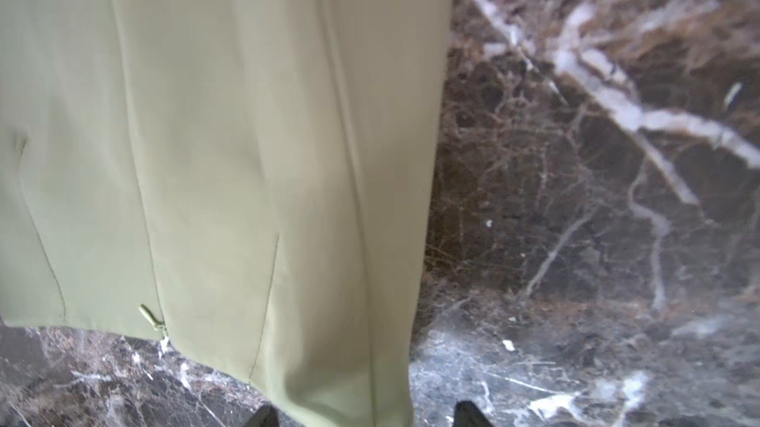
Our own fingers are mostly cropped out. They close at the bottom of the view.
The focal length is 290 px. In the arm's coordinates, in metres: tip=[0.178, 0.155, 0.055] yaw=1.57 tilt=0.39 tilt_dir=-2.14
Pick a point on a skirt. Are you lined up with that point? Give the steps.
Skirt: at (223, 176)
Going straight down, the gripper lands at: (392, 353)
Error right in the image ≈ -0.072 m
Error up in the image ≈ 0.072 m
Image right, in the arm's axes = (cos(yaw), sin(yaw)) = (cos(1.57), sin(1.57)) = (0.001, 1.000)
Image up, in the arm's axes = (-sin(yaw), cos(yaw)) = (-1.000, 0.001)
Move = error right × image right + error up × image up = -0.072 × (0.001, 1.000) + 0.072 × (-1.000, 0.001) = (-0.072, -0.072) m
New position = tip + move = (0.178, 0.155) + (-0.072, -0.072) = (0.106, 0.083) m
Length of the move = √((-0.072)² + (-0.072)²) = 0.102 m
Lined up (within 0.02 m)? 0.102 ≥ 0.02, so no
